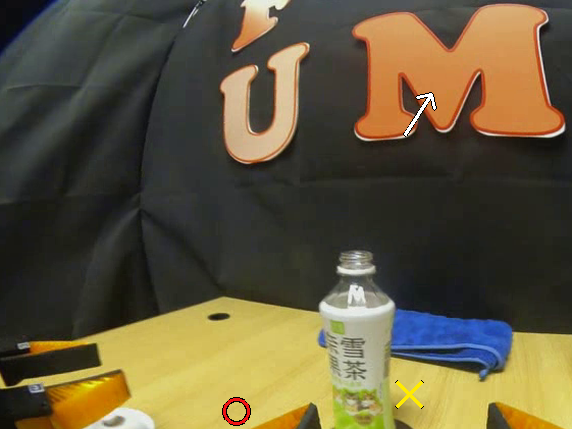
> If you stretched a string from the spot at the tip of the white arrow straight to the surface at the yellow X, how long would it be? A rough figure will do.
Around 20 in.
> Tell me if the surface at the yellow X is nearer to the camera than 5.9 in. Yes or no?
no
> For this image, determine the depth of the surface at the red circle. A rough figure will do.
I'd say 13 in.
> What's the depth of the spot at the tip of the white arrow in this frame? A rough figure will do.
Close to 19 in.
